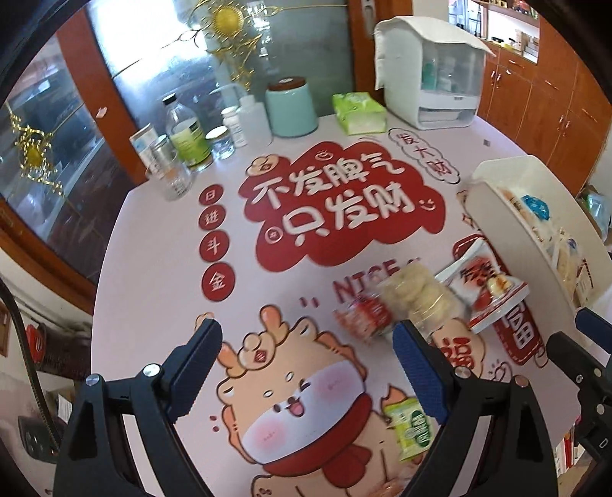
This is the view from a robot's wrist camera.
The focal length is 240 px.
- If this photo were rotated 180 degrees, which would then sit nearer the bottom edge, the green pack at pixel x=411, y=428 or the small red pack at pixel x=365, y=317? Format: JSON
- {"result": "the small red pack"}
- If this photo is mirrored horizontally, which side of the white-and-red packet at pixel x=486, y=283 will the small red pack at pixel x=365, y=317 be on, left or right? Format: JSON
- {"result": "right"}
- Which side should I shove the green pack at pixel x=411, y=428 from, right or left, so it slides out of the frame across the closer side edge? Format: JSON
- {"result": "left"}
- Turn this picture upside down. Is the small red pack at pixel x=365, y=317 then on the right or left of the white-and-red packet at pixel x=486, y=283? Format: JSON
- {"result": "right"}
